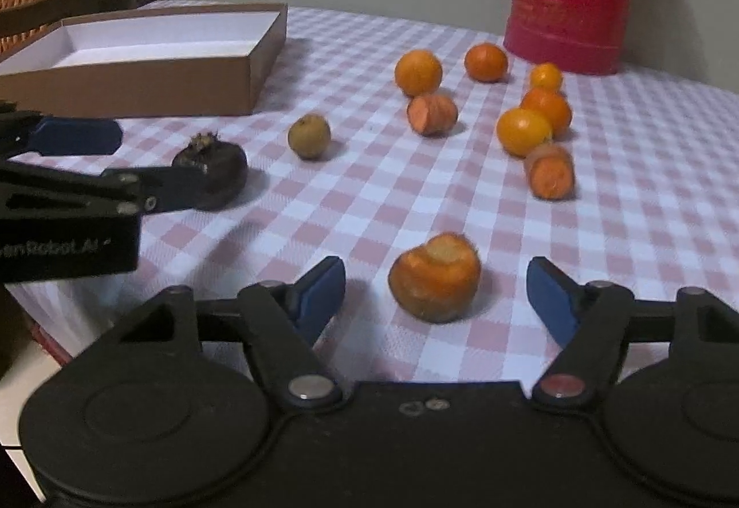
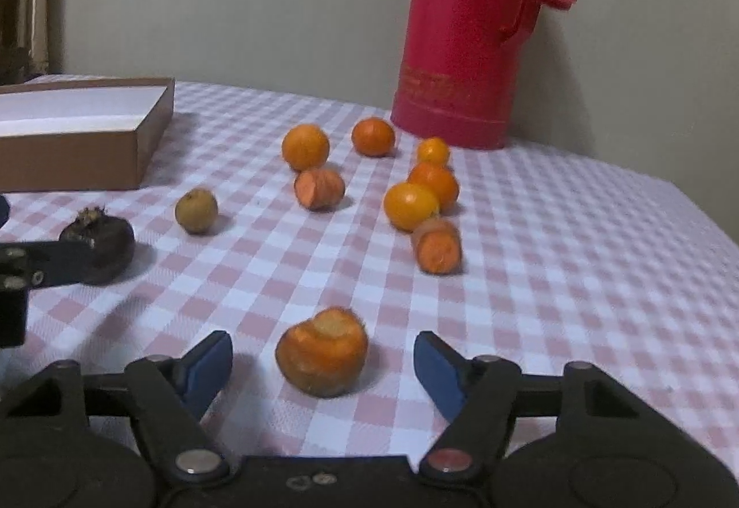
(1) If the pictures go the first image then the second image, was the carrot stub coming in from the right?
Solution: Yes.
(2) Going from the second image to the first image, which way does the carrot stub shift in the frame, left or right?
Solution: Right.
